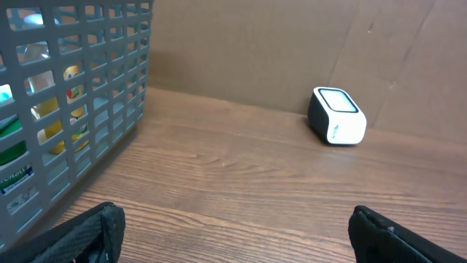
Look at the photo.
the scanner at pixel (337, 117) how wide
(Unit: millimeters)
127

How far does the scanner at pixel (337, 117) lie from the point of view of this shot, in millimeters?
473

